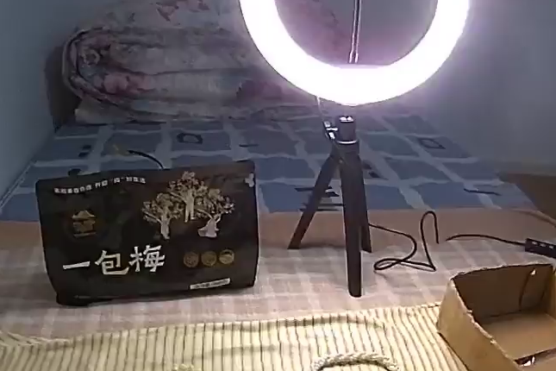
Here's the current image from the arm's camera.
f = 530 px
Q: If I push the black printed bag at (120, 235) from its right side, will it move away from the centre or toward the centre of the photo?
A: away from the centre
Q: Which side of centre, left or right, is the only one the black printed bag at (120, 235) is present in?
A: left
